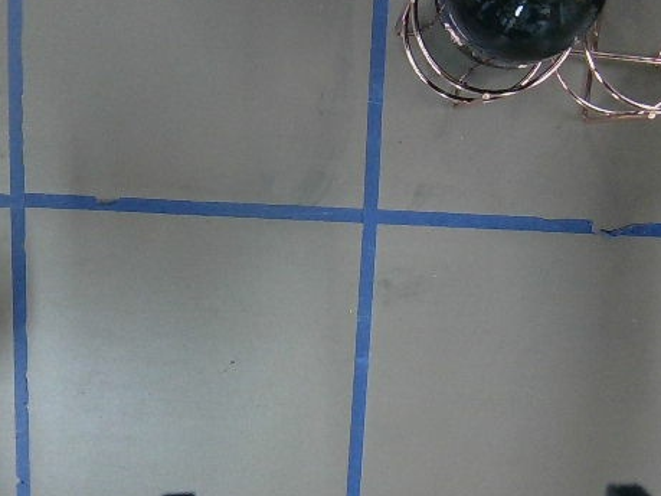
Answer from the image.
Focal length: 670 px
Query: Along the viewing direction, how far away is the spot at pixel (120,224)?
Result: 47.0 centimeters
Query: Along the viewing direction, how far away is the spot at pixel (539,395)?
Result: 47.6 centimeters
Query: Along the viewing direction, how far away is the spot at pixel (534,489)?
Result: 48.6 centimeters
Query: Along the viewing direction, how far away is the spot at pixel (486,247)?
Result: 46.1 centimeters
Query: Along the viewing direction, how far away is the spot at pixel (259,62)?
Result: 44.9 centimeters
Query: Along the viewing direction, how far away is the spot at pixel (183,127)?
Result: 45.8 centimeters
